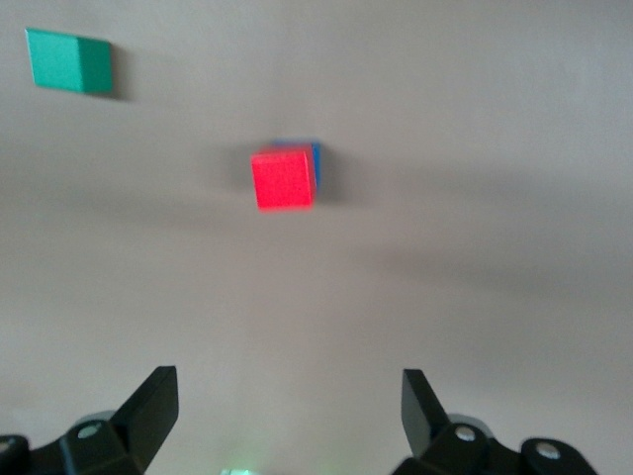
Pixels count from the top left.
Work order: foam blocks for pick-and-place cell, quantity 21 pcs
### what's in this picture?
A wrist-camera view of a red block stacked over or in front of a blue one, with a teal-green block off to the upper left and two black gripper fingers at the bottom.

### Report the depth value at the surface at (198,358). (Unit: millimeters)
538 mm

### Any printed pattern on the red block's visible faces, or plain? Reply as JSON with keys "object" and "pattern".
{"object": "red block", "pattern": "plain"}

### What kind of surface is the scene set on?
It's a plain, light grey surface.

### Of the red block at (284,178) and the surface at (479,112), which has the smaller depth?
the red block at (284,178)

### How much more remote from the camera is the surface at (7,185) than the surface at (301,93)? (Unit: millimeters)
62 mm

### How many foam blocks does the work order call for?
The work order calls for 21 pcs.

